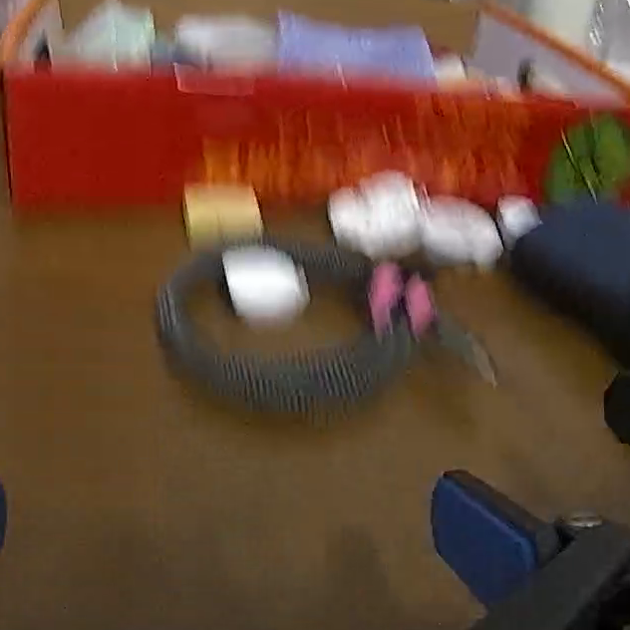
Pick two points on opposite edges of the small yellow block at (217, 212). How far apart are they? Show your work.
Actual size ≈ 3.3 cm
Opposite edges: (184, 217), (259, 207)
Size in pixels = √((259 − 184)² + (217 − 207)²) = 76 px
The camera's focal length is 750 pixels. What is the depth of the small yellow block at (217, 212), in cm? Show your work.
Depth = focal length × actual size ÷ size in pixels = 750 × 3.3 ÷ 76 = 32.6 cm
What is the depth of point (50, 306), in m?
0.272
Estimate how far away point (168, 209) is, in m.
0.332
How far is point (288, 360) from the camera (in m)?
0.246
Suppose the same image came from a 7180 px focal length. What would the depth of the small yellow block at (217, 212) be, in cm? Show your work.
Depth = focal length × actual size ÷ size in pixels = 7180 × 3.3 ÷ 76 = 311.8 cm
